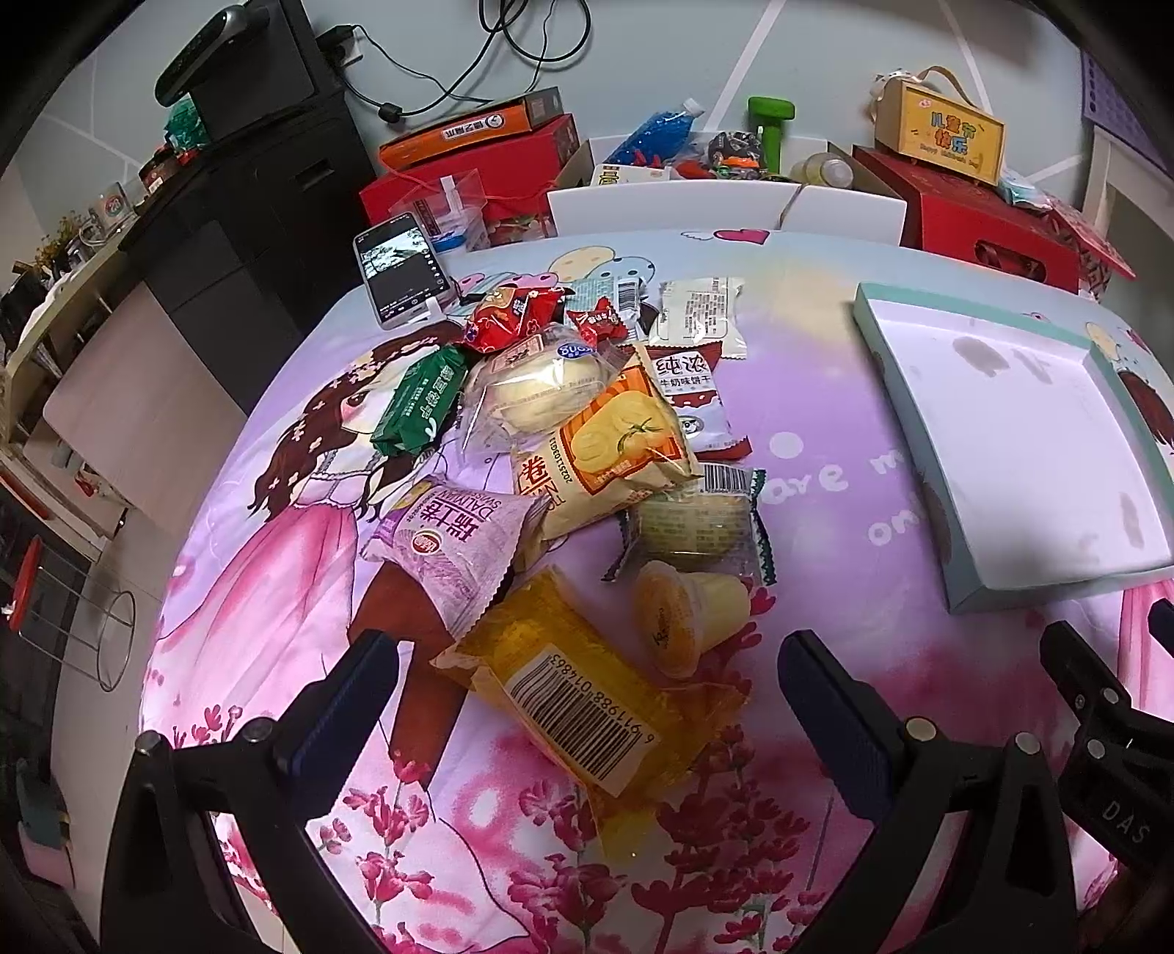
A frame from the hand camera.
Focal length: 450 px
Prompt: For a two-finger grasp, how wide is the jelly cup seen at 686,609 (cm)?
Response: 3.8 centimeters

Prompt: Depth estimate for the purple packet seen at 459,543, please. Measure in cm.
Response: 17.2 centimeters

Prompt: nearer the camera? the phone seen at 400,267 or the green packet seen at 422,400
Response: The green packet

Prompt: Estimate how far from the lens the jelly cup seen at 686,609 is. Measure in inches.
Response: 6.0 inches

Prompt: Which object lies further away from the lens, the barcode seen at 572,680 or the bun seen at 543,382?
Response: The bun

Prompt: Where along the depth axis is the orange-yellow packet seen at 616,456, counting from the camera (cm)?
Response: 17.4 centimeters

